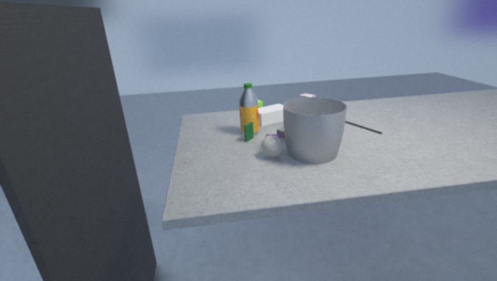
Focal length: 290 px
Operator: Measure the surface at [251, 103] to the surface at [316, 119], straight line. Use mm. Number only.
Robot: 298
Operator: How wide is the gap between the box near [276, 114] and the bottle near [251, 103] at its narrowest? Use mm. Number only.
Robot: 44
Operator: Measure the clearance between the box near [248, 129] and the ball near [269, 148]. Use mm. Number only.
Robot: 104
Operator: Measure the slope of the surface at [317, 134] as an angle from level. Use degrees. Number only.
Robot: 87
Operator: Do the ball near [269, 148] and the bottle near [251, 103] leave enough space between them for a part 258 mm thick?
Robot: no
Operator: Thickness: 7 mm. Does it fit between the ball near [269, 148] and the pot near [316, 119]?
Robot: yes
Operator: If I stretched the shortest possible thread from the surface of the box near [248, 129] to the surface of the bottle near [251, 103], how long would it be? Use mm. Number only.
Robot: 10
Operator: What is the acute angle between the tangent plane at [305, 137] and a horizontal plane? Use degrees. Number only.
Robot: 86
